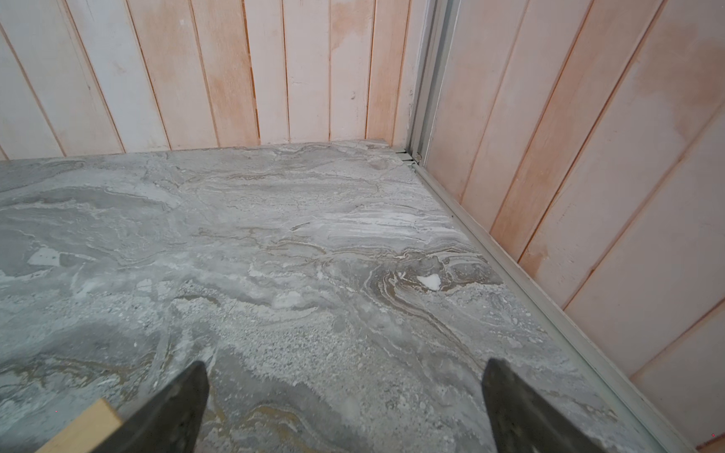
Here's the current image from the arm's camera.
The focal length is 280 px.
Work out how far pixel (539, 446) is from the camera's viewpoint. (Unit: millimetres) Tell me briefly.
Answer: In this image, the depth of pixel (539, 446) is roughly 74 mm.
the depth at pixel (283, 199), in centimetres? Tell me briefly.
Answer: The camera sees pixel (283, 199) at a depth of 34.9 cm.
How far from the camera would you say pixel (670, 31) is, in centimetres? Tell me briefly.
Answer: From the viewpoint of this photo, pixel (670, 31) is 21.0 cm away.
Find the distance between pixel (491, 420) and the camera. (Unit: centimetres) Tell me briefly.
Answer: From the viewpoint of this photo, pixel (491, 420) is 9.5 cm away.
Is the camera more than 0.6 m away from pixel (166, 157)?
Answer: nope
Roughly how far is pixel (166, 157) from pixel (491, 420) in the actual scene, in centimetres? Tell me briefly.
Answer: From pixel (166, 157) to pixel (491, 420) it is 49.1 cm.
